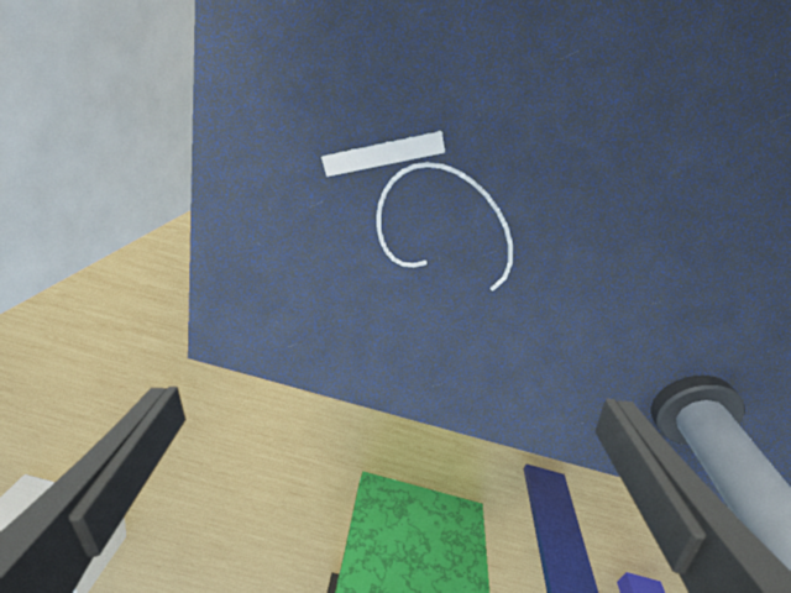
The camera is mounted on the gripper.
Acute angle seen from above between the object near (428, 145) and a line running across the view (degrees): 12
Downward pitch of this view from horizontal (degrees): 61
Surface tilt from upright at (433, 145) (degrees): 90
